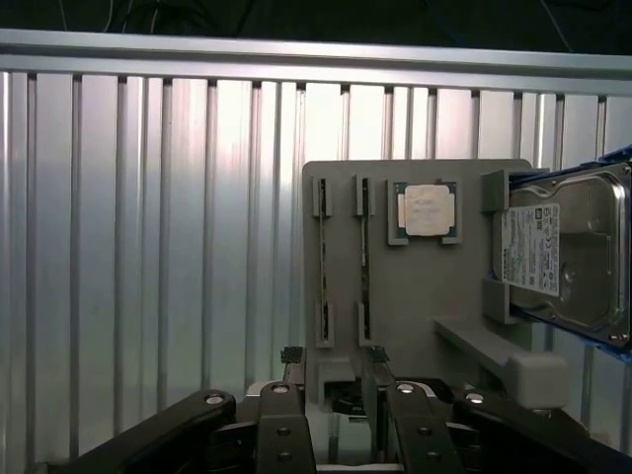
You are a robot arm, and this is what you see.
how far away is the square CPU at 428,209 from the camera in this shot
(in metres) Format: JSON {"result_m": 0.331}
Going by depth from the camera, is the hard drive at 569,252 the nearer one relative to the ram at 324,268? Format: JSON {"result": true}
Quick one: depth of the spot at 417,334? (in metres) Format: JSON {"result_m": 0.346}
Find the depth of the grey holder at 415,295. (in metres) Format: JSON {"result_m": 0.345}
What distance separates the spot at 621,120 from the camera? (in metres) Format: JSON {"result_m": 0.357}
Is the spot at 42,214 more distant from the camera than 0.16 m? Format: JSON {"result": true}
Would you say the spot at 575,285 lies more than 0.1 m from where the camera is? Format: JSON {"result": true}
